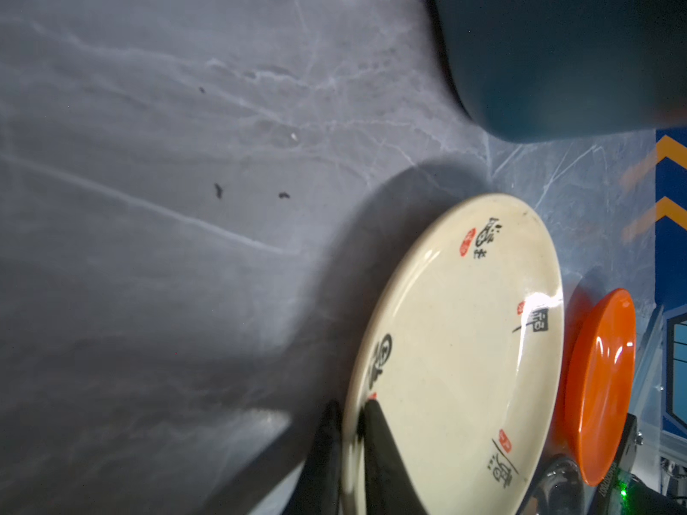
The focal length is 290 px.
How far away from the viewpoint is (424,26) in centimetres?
10.6

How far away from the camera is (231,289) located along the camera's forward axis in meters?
0.077

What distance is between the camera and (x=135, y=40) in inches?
2.42

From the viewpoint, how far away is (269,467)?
0.288 ft

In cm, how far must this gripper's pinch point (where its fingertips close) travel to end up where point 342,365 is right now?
1.6

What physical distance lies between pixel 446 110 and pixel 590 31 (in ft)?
0.174

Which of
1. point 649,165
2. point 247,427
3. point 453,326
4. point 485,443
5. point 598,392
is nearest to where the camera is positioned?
point 247,427

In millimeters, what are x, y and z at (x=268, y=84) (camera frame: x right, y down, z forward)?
(-20, -43, 77)

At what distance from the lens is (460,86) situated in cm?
10.9

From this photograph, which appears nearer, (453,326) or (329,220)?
(329,220)

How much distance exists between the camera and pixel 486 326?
0.464 feet

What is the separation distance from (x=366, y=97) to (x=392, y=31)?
0.026m

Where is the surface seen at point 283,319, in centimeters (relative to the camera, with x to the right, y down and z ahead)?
(-1.8, 1.7, 8.6)

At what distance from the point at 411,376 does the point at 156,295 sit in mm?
90

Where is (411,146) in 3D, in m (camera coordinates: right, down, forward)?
(0.026, -0.040, 0.108)

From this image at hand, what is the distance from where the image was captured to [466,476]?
0.468ft

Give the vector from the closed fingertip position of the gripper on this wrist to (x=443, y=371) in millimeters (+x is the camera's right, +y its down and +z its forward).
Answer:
(41, -3, 31)

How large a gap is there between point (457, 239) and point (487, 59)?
5.9cm

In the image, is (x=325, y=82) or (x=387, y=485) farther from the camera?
(x=325, y=82)

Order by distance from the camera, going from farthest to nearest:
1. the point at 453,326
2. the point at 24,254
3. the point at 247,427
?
the point at 453,326
the point at 247,427
the point at 24,254

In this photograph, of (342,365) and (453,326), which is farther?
(453,326)

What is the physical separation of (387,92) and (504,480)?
185mm

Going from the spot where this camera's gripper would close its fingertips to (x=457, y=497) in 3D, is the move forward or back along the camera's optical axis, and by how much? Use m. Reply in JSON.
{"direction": "forward", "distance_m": 0.043}

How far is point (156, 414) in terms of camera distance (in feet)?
0.231

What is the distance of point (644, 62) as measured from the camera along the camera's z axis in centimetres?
6.2

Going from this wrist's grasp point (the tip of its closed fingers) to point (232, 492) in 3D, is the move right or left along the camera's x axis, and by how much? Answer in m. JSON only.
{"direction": "left", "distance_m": 0.033}
